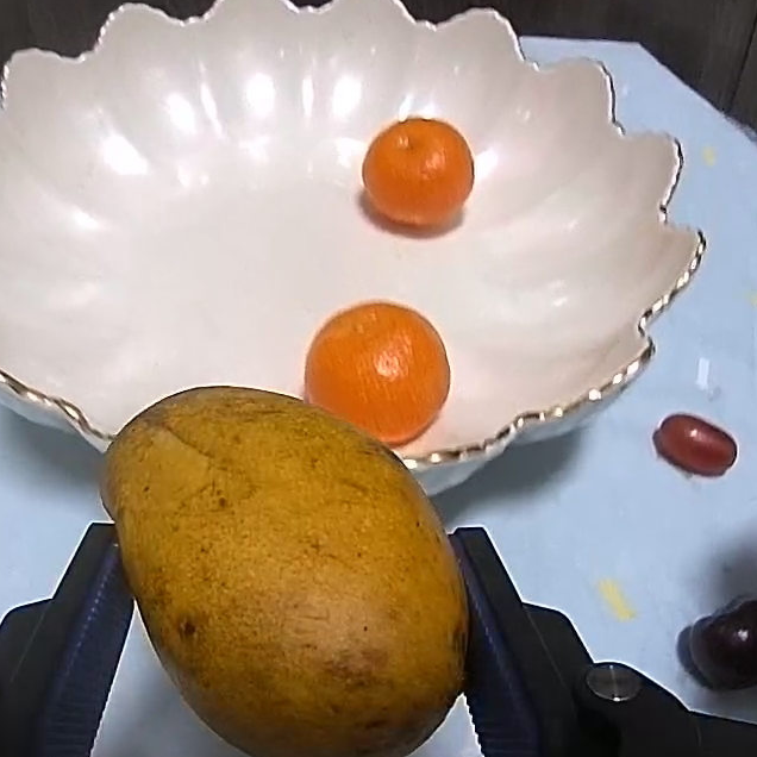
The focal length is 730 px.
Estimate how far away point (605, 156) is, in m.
0.273
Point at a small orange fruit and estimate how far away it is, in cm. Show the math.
Location: (376, 360)
Edges: (318, 332), (444, 402)
Size in pixels = √((444 − 318)² + (402 − 332)²) = 144 px
Actual size ≈ 4.3 cm
Depth = focal length × actual size / size in pixels = 730 × 4.3 / 144 = 21.8 cm
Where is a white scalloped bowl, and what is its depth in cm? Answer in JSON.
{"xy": [151, 226], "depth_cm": 30.8}
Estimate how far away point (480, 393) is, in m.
0.239
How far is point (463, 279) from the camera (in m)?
0.284
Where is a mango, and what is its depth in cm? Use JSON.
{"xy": [291, 569], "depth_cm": 9.1}
